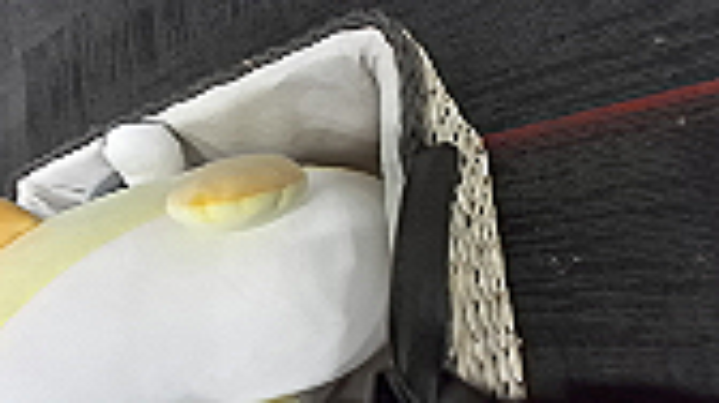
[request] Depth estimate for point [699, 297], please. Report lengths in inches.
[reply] approx. 9.9in
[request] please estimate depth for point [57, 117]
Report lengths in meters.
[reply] approx. 0.659m
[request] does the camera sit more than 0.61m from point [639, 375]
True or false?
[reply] false
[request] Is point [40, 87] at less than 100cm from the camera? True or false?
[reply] true
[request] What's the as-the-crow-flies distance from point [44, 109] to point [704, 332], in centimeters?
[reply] approx. 94.6cm
